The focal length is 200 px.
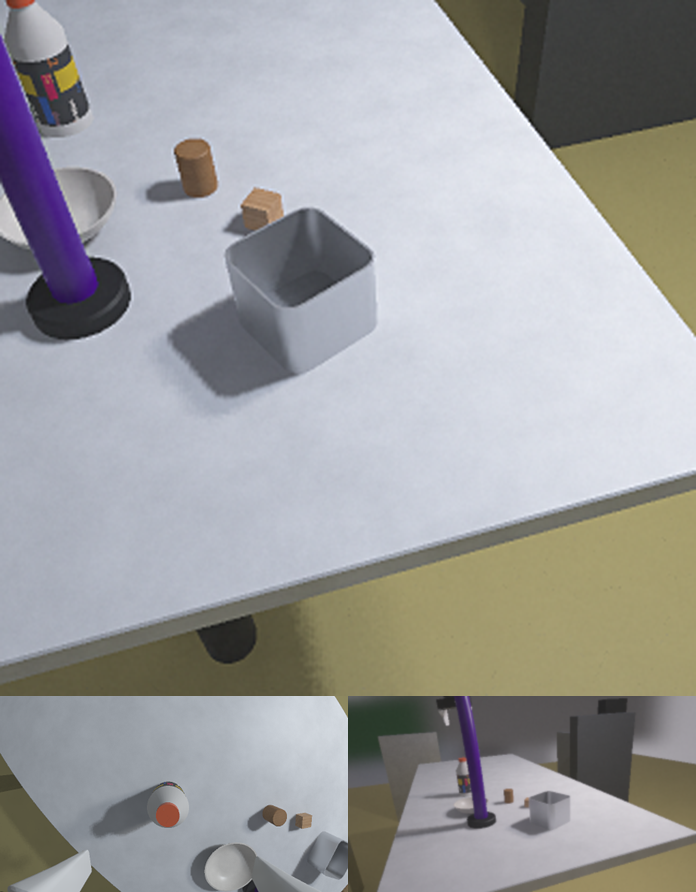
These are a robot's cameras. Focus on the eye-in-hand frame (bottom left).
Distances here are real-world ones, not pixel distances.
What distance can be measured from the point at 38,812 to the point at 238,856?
1371 millimetres

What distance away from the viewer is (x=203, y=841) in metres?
0.426

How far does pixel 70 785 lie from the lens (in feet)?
1.321

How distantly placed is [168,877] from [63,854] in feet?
3.852

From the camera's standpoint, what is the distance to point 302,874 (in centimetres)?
44.9

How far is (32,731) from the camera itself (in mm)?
382

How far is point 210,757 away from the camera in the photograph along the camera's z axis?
0.401 metres

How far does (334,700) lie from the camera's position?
0.384m

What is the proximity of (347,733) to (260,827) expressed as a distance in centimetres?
36.9

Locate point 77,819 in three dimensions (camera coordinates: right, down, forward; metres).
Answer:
(-0.212, 0.056, 0.413)

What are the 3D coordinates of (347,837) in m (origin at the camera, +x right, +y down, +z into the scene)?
(0.513, 0.131, 0.440)

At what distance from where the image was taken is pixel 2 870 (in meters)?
1.293

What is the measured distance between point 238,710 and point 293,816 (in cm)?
27.4

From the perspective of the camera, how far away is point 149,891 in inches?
17.37

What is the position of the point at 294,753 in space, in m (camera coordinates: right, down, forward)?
(0.274, -0.092, 0.403)

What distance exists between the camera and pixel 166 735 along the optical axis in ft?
1.291
